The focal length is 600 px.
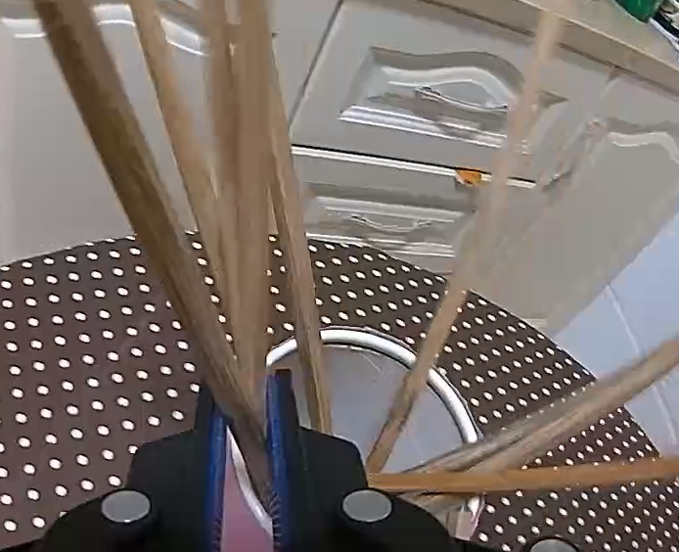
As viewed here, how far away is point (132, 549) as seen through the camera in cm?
7.1

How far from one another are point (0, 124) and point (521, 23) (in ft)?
1.887

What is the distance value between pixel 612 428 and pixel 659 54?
605mm

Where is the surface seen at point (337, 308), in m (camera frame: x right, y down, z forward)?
(-0.001, 0.018, 0.334)

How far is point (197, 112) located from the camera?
1.978 ft

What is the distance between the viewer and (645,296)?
110.3 centimetres

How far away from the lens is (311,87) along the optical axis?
0.623 m

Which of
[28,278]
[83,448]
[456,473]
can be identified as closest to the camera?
[456,473]

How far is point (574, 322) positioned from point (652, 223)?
0.316 metres

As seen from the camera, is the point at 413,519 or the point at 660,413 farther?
the point at 660,413

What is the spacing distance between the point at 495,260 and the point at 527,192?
166 mm

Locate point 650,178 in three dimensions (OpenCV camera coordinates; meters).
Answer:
(0.532, -0.154, 0.921)

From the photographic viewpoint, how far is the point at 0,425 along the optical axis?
22.1cm

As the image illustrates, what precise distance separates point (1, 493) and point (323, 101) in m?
0.534

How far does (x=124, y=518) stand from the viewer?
7.3 cm

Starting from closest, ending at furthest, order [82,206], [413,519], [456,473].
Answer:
[413,519]
[456,473]
[82,206]

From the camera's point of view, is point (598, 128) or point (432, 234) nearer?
point (598, 128)

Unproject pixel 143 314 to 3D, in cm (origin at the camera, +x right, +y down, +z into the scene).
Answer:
(-9.5, 1.9, 28.4)

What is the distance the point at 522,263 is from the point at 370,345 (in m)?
0.908

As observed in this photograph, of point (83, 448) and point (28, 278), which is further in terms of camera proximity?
point (28, 278)

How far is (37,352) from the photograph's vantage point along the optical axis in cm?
24.8

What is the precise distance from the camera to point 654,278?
1086mm

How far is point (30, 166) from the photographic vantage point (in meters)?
0.607
